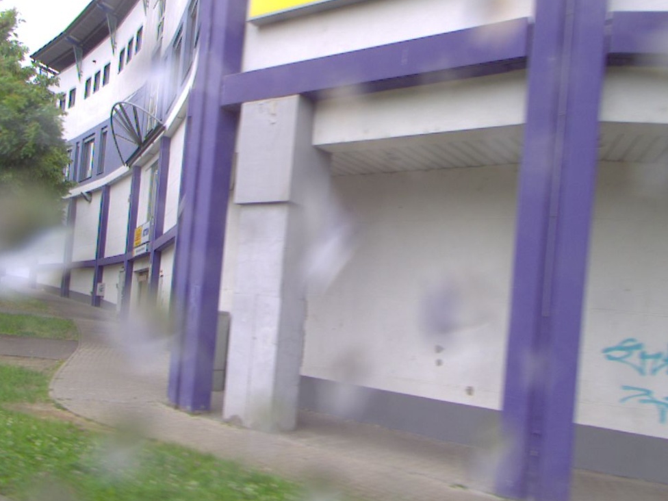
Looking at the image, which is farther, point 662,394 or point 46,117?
point 46,117

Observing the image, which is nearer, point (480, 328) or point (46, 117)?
point (480, 328)

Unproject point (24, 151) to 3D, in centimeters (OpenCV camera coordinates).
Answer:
(-469, -142, 1070)

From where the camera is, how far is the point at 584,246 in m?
6.38

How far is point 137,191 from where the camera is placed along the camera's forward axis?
120 feet

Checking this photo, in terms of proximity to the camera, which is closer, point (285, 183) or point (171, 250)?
point (285, 183)

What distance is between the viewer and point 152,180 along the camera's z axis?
34772 mm

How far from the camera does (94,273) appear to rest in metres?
42.3

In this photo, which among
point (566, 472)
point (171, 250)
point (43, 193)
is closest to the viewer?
point (566, 472)

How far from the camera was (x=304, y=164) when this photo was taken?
342 inches

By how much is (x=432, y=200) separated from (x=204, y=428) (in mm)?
4418

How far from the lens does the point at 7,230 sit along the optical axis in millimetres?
26183

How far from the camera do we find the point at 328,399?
1031 cm

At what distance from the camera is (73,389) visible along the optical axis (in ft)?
33.9

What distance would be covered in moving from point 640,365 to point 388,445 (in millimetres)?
3280

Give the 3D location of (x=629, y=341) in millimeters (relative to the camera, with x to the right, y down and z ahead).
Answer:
(3675, 1091, 8211)

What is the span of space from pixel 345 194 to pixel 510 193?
8.89ft

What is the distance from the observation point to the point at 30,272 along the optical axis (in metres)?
53.3

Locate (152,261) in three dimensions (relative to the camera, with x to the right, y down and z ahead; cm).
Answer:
(-792, 50, 2992)

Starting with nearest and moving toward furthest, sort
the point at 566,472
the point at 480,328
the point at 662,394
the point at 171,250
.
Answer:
the point at 566,472 → the point at 662,394 → the point at 480,328 → the point at 171,250

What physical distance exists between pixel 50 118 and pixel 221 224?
149 inches

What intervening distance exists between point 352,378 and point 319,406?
74cm

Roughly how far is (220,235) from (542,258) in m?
4.56
